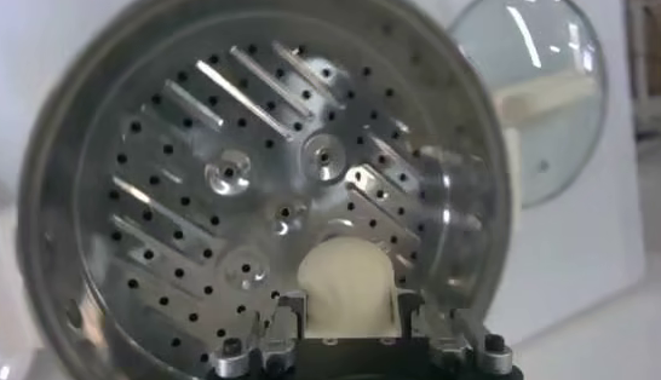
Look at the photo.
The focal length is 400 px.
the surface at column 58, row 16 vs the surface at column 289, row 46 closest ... the surface at column 289, row 46
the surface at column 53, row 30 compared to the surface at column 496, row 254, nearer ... the surface at column 496, row 254
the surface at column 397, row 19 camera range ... 0.251 m
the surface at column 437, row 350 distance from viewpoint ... 0.149 m
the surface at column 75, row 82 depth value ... 0.196 m
